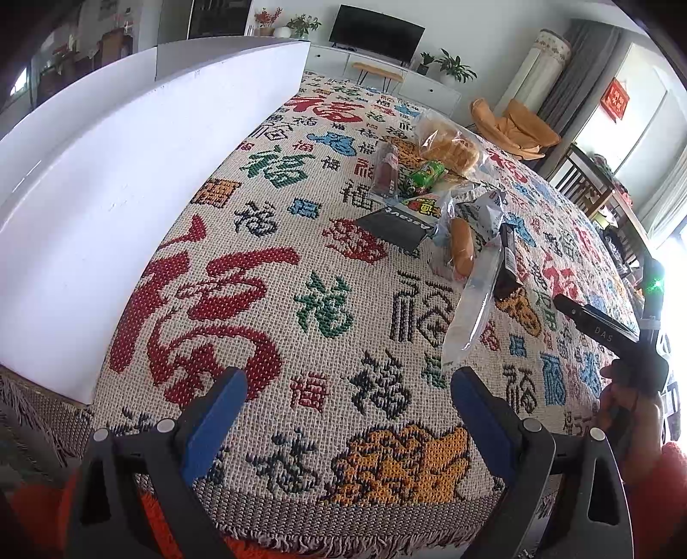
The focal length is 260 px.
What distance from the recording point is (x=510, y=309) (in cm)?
19.9

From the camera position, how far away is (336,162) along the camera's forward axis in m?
0.24

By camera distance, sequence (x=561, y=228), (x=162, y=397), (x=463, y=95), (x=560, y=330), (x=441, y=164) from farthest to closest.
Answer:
(x=463, y=95), (x=561, y=228), (x=441, y=164), (x=560, y=330), (x=162, y=397)

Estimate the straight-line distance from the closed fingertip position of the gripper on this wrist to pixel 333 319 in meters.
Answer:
0.03

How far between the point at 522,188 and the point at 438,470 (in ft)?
1.65

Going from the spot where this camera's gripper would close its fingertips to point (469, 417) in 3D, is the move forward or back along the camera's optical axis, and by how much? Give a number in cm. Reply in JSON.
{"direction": "back", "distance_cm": 4.5}

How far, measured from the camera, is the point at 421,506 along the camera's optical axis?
10.4 cm

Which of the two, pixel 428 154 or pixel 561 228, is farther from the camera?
pixel 561 228

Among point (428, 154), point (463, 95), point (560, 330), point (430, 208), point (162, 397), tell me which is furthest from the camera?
point (463, 95)

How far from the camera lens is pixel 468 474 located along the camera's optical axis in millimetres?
118

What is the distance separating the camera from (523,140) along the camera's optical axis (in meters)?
1.44

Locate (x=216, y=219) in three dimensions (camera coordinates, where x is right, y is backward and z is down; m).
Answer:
(-0.092, -0.165, -0.054)

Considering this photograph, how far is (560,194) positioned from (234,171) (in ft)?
2.70

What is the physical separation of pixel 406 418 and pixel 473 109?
2.17 metres

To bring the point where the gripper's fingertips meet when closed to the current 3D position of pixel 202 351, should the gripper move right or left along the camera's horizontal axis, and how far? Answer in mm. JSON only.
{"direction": "left", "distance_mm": 74}

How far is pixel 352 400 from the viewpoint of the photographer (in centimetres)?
12.9

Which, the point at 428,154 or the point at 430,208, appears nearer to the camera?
the point at 430,208

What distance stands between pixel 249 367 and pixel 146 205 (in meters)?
0.11

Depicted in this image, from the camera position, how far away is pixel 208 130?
145mm

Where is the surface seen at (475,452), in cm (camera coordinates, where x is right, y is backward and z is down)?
(7.7, -12.6, 9.4)

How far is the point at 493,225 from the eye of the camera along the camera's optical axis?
9.01 inches

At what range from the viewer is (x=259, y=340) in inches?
5.20

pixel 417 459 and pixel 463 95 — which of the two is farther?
pixel 463 95

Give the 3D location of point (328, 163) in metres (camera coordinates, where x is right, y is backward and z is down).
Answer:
(-0.019, -0.233, -0.128)

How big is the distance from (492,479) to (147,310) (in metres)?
0.23

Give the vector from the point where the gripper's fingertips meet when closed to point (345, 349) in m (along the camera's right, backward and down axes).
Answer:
(-0.001, -0.012, -0.005)

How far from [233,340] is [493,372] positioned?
169mm
